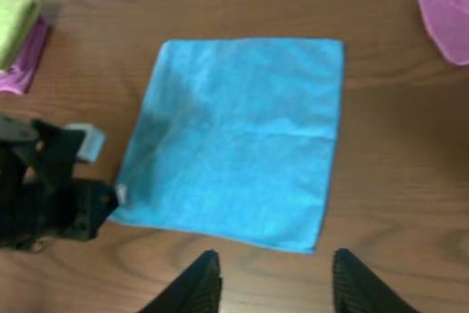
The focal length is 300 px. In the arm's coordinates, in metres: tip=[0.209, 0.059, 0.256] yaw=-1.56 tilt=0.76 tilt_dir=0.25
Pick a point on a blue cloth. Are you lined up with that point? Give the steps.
Blue cloth: pixel (225, 173)
Going straight down, the gripper lands at: (325, 261)
Error right in the picture ≈ -0.127 m
Error up in the picture ≈ 0.111 m
Picture right, in the arm's axes = (cos(yaw), sin(yaw)) = (cos(-1.56), sin(-1.56)) = (0.011, -1.000)
Picture up, in the arm's axes = (-sin(yaw), cos(yaw)) = (1.000, 0.011)
Move = error right × picture right + error up × picture up = -0.127 × (0.011, -1.000) + 0.111 × (1.000, 0.011) = (0.110, 0.128) m
Goal = tip + move = (0.209, 0.059) + (0.110, 0.128) = (0.319, 0.187) m
Distance to move = √(0.110² + 0.128²) = 0.169 m
Lined up (within 0.02 m)? 0.169 ≥ 0.02, so no
